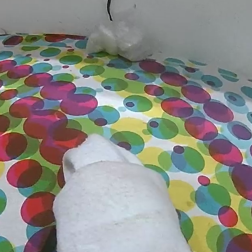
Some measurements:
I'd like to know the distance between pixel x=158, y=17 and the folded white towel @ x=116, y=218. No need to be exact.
254 mm
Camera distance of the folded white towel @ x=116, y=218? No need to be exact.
83 mm
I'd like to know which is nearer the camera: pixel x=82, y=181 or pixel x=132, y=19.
pixel x=82, y=181
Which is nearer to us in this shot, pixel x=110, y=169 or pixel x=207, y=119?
pixel x=110, y=169
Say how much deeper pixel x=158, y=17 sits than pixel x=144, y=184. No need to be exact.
180 mm
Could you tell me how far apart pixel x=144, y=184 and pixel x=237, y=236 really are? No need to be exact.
80 mm
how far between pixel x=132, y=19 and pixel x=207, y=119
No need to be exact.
157 mm
